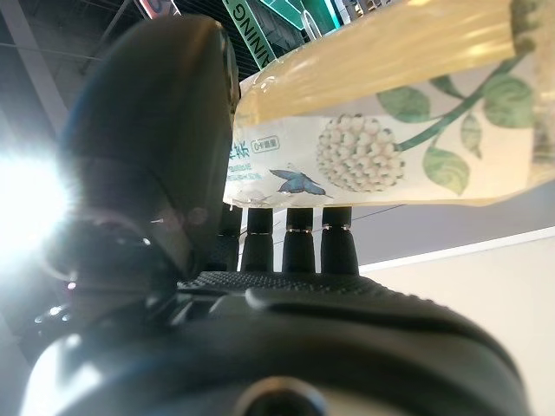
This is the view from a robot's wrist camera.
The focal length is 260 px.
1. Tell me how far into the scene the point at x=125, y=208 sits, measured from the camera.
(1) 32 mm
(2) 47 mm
2
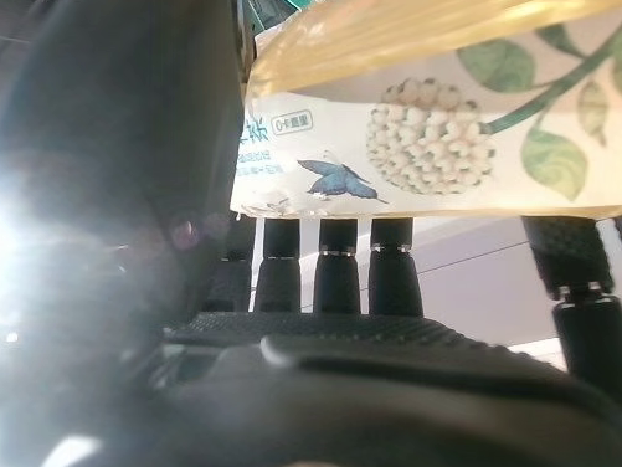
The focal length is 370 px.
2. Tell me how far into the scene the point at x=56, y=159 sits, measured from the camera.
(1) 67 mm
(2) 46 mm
2
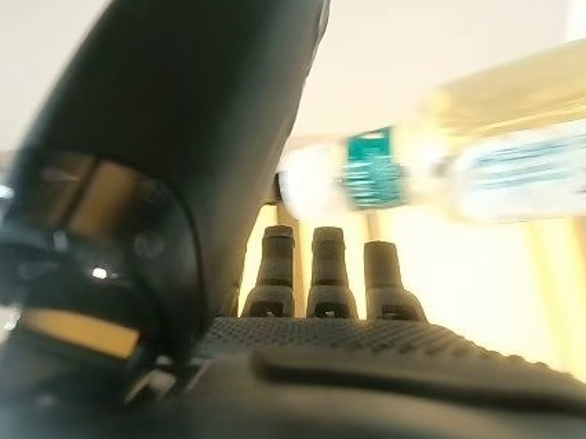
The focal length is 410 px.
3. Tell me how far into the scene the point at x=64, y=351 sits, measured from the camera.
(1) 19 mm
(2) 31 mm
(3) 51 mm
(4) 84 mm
3
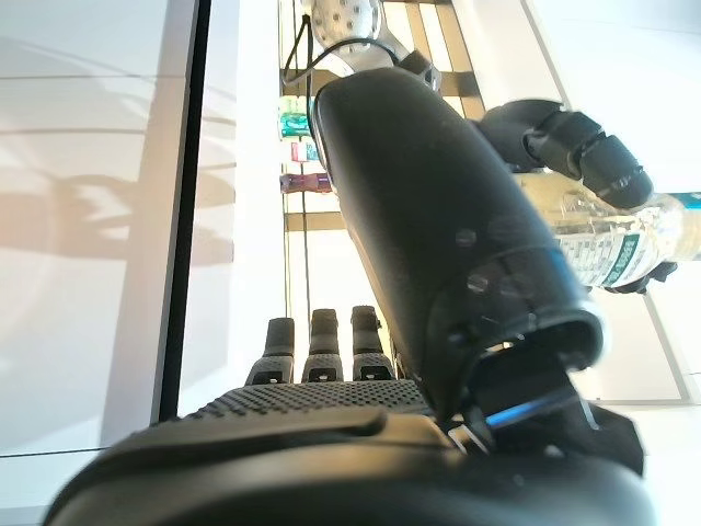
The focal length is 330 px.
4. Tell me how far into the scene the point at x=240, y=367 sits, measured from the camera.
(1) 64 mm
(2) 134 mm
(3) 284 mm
3
